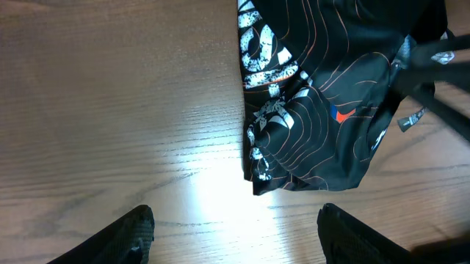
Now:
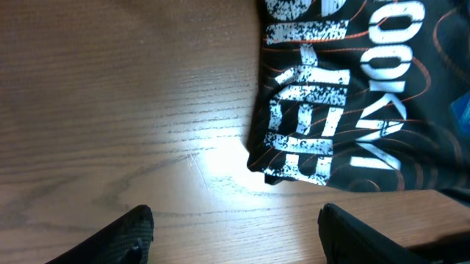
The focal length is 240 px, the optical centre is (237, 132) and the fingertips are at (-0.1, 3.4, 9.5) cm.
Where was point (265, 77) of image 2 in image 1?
[248, 112]
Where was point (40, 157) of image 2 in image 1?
[75, 175]
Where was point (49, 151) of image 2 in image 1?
[82, 170]
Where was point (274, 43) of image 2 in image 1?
[251, 87]
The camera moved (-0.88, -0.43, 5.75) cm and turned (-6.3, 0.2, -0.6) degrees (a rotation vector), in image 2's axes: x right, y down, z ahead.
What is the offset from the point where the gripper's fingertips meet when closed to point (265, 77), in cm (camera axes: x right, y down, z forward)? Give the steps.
Match in image 1: (248, 112)
Lens distortion: small
Without the rotation = (248, 112) rotated by (6.3, -0.2, 0.6) degrees = (248, 85)
Shift in x = 248 - 265 = -17 px
Pixels from centre = 248 - 237 = 11 px
Depth = (focal length * move right - pixels from centre * move ahead) / shift = (240 * (-0.88) - 11 * 5.75) / (-17) = (-211.2 - 63.25) / (-17) = -274.45 / (-17) = 16.1 cm
Right of the camera = (x - centre x) * depth / focal length = (265 - 237) * 16.1 / 240 = 1.9 cm
Down from the camera = (y - centre y) * depth / focal length = (77 - 132) * 16.1 / 240 = -3.7 cm
From the fingertips = (right, down, depth) - fingertips = (1.9, -3.7, 16.1) - (-0.1, 3.4, 9.5) = (2.0, -7.1, 6.6) cm
If I closed now, would that point be between the fingertips? no
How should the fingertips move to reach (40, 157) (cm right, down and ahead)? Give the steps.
Match in image 1: (75, 175)
Lens distortion: small
Without the rotation = (75, 175) rotated by (6.3, -0.2, 0.6) degrees = (76, 147)
Shift in x = 76 - 40 = 36 px
Pixels from centre = 76 - 237 = -161 px
Depth = (focal length * move right - pixels from centre * move ahead) / shift = (240 * (-0.88) - (-161) * 5.75) / 36 = (-211.2 - (-925.75)) / 36 = 714.55 / 36 = 19.8 cm
Right of the camera ≈ -16.5 cm
Down from the camera ≈ 2.1 cm
From the fingertips = (right, down, depth) - fingertips = (-16.5, 2.1, 19.8) - (-0.1, 3.4, 9.5) = (-16.4, -1.3, 10.3) cm
If I closed now, would that point be between the fingertips? no
